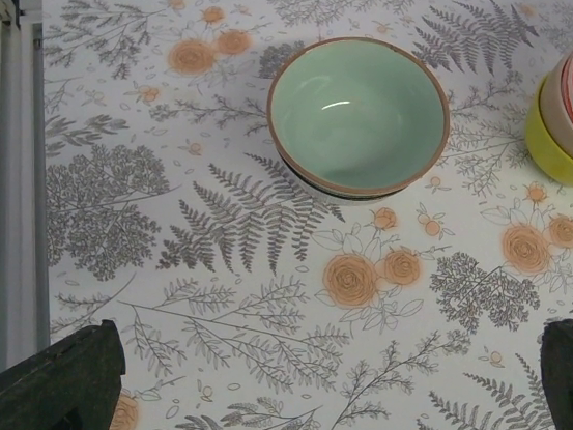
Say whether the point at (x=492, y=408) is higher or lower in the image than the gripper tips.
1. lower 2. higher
1
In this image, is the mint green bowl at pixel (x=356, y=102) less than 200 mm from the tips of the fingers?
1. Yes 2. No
2
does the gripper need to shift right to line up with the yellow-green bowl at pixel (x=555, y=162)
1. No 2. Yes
2
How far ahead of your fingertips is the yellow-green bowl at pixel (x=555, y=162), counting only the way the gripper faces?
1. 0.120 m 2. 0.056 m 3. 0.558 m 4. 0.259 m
4
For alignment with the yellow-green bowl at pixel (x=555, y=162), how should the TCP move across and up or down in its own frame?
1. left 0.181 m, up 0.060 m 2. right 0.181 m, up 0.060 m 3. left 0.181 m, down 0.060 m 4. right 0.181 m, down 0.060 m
4
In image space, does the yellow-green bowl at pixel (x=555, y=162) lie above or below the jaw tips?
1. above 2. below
1
